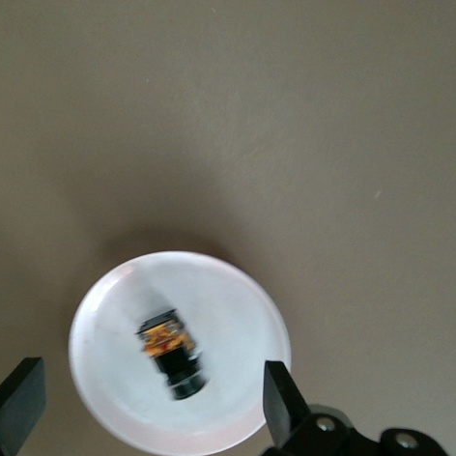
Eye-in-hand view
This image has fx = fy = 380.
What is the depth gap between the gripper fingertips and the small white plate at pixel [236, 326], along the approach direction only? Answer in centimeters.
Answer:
about 14.5 centimeters
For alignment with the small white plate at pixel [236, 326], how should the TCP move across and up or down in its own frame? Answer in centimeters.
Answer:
5.7 centimeters to the right and 3.5 centimeters down
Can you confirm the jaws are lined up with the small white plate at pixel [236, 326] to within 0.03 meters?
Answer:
nope
